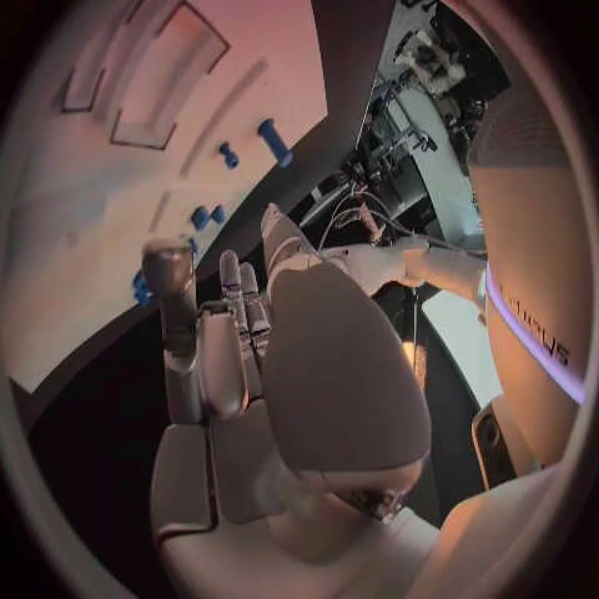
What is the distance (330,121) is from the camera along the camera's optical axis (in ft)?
0.72

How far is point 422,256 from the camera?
0.38 m

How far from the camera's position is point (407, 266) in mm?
404

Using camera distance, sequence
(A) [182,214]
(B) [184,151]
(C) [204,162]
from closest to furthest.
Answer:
(B) [184,151] → (C) [204,162] → (A) [182,214]

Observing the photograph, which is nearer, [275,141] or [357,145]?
[275,141]

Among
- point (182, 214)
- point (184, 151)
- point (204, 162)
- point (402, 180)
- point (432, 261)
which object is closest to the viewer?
point (184, 151)

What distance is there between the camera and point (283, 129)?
168 millimetres

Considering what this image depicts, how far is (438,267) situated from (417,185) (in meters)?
1.20

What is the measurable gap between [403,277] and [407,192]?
1140 mm

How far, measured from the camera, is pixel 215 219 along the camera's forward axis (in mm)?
216

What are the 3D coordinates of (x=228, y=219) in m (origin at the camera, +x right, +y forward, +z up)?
(-0.129, 0.303, 0.128)

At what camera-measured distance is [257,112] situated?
11.7cm

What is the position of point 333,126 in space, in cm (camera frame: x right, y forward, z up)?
(7.2, 24.3, 25.6)

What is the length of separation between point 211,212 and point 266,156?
10.1 cm

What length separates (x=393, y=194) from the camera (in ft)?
3.73

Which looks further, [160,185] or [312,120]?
[312,120]

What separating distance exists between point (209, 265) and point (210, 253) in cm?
7.2

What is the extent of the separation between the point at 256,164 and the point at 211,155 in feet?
0.29

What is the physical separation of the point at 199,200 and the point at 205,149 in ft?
0.22

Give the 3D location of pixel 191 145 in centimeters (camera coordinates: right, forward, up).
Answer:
(-8.4, 10.0, 10.1)

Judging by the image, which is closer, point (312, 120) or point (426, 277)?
point (312, 120)

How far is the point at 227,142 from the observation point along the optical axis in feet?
0.42

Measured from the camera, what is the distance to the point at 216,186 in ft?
0.58
